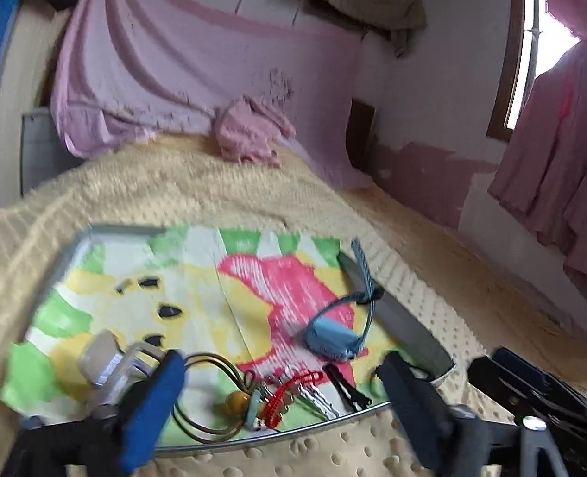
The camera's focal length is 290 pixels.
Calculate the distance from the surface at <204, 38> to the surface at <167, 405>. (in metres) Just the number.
1.660
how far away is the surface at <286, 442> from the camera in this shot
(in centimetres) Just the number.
14.5
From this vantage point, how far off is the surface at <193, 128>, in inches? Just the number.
43.1
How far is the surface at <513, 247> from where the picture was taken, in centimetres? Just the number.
85.4
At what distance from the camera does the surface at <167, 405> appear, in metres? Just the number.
0.073
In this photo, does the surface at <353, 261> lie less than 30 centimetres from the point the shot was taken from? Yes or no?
No
